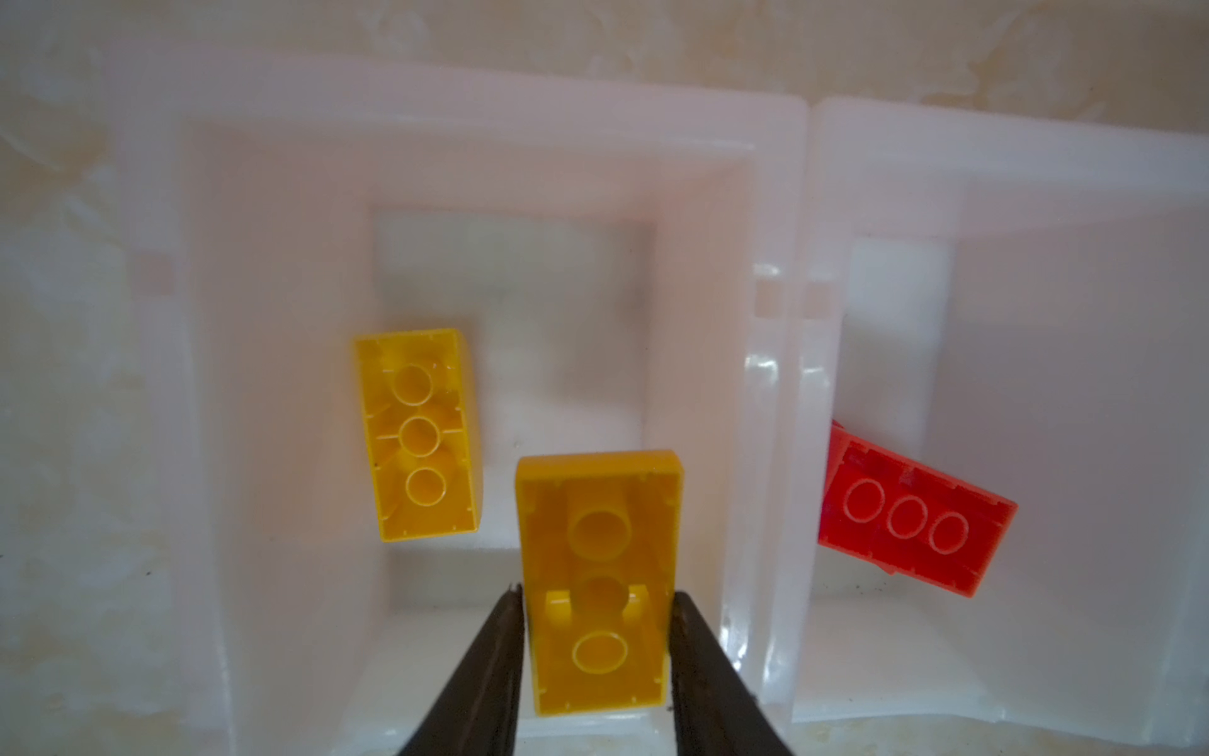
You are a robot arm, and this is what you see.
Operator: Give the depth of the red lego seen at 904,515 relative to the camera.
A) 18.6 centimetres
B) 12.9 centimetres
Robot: B)
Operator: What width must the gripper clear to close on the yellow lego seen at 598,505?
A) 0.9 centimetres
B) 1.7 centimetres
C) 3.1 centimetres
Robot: C)
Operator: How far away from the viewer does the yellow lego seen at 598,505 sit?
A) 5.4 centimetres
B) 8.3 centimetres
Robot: B)
